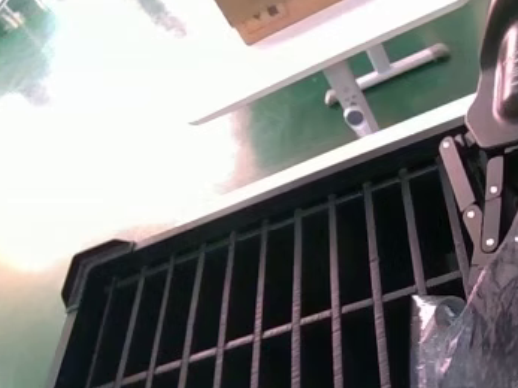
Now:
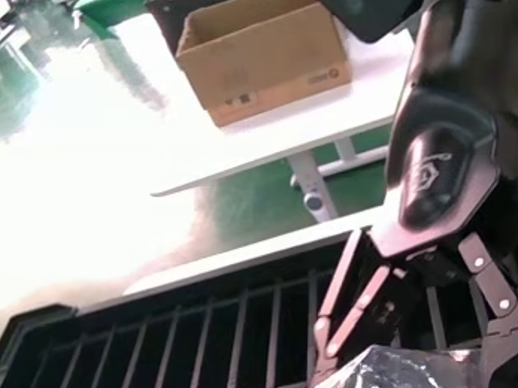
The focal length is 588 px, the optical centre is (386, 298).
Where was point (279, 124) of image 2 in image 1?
[312, 35]
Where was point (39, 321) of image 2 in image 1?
[100, 258]
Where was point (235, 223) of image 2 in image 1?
[273, 146]
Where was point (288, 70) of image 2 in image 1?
out of view
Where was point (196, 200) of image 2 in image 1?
[232, 126]
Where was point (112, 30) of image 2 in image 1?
out of view
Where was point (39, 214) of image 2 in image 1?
[81, 156]
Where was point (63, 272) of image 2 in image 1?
[112, 212]
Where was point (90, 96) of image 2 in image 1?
[113, 29]
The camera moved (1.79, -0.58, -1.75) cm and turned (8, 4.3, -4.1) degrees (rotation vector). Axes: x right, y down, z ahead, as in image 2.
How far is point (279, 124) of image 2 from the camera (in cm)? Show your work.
Same point in image 1: (312, 35)
Lens distortion: small
Without the rotation = (312, 35) rotated by (-8, -4.3, 4.1) degrees = (287, 120)
Shift in x = 287 - 279 = 8 px, too small to triangulate
Estimated depth ≈ 119.6 cm
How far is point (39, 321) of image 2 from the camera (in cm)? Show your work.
Same point in image 1: (100, 258)
Lens distortion: small
Without the rotation = (100, 258) rotated by (-8, -4.3, 4.1) degrees = (45, 317)
Shift in x = 45 - 39 = 6 px, too small to triangulate
Estimated depth ≈ 65.0 cm
